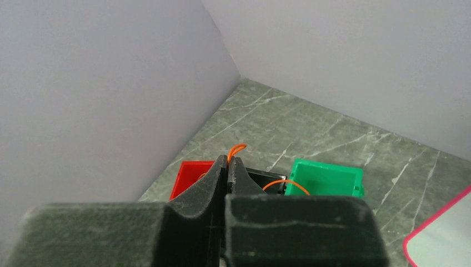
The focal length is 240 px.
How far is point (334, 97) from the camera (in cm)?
54.1
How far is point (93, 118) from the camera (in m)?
0.551
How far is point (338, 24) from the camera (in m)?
0.385
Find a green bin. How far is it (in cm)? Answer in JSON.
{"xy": [326, 179], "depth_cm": 46.7}
